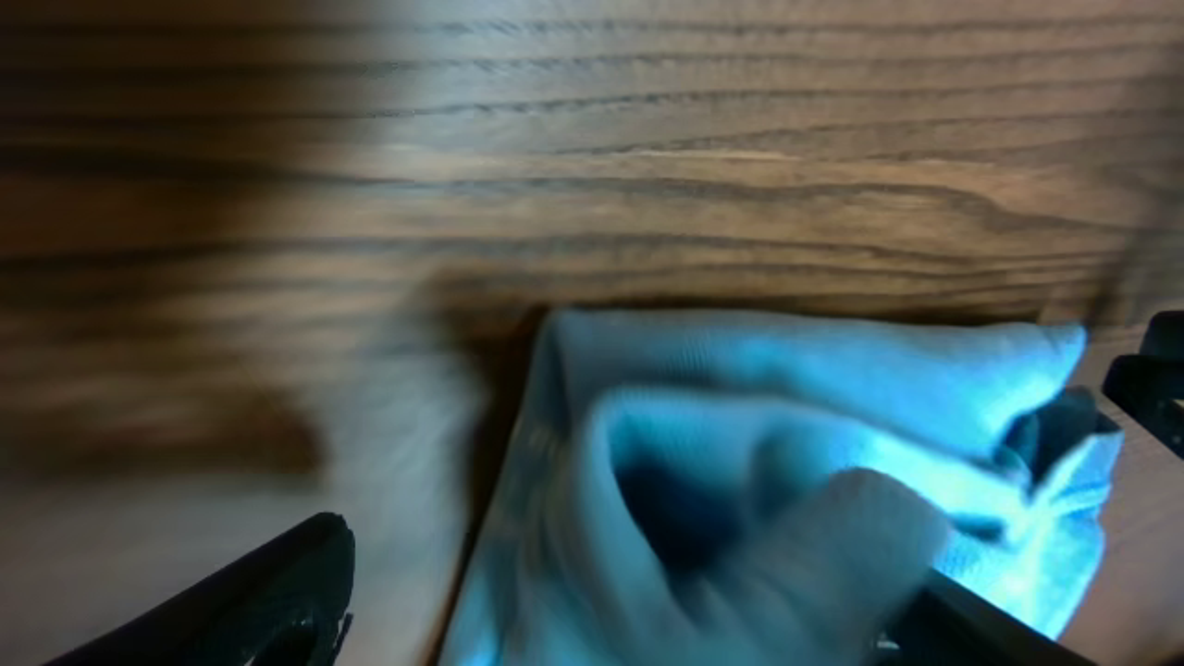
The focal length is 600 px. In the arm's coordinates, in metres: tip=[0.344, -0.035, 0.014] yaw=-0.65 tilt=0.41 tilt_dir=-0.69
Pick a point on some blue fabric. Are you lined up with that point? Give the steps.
Blue fabric: pixel (726, 406)
Going straight down, the gripper lands at: (587, 547)
Offset right in the image ≈ 0.033 m
Offset up in the image ≈ 0.011 m
Image right, in the arm's axes = (cos(yaw), sin(yaw)) = (cos(-0.65), sin(-0.65)) = (0.796, -0.605)
Image up, in the arm's axes = (-sin(yaw), cos(yaw)) = (0.605, 0.796)
Move = offset right * image right + offset up * image up = 0.033 * (0.796, -0.605) + 0.011 * (0.605, 0.796) = (0.033, -0.011) m
Goal = tip + move = (0.344, -0.035) + (0.033, -0.011) = (0.377, -0.046) m
Length of the move = sqrt(0.033^2 + (-0.011)^2) = 0.035 m
Lined up (within 0.02 m)? 0.035 >= 0.02, so no
